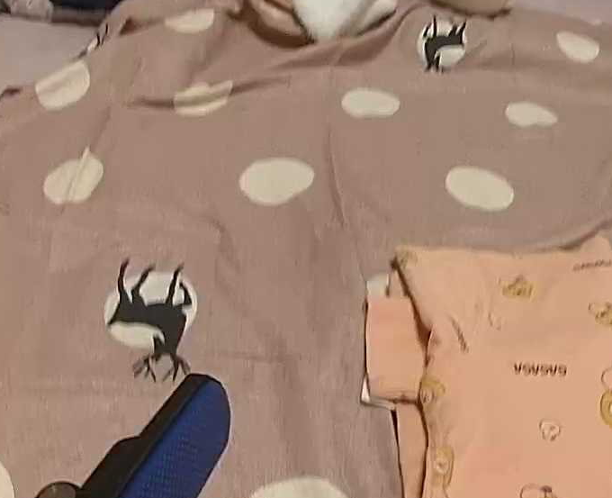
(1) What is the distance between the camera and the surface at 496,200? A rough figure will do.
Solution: 19 in.
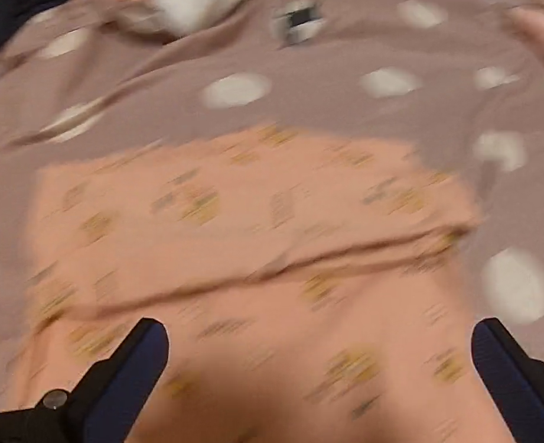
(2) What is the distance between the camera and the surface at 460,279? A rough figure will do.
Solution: 9 in.
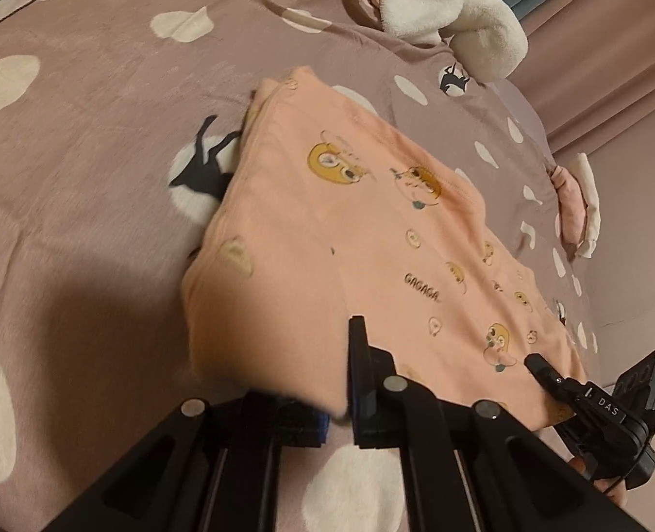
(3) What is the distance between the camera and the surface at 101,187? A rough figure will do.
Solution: 4 in.
